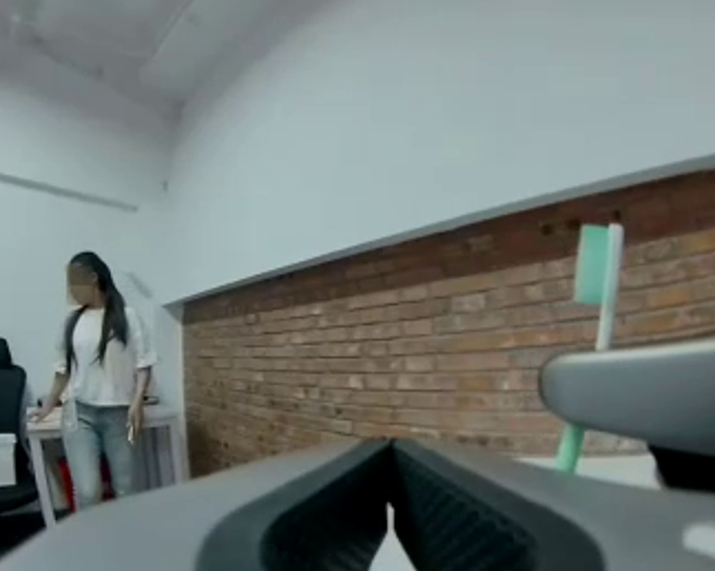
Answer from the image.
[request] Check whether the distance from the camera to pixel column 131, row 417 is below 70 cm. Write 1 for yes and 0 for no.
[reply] 0
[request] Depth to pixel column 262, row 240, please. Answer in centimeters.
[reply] 141.0 cm
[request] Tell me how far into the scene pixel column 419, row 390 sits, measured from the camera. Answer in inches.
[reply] 40.3 in
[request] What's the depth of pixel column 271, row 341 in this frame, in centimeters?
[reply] 152.9 cm
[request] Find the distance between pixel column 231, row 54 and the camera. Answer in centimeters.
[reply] 197.5 cm
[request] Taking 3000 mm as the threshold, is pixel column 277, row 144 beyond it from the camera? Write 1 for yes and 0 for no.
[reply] 0
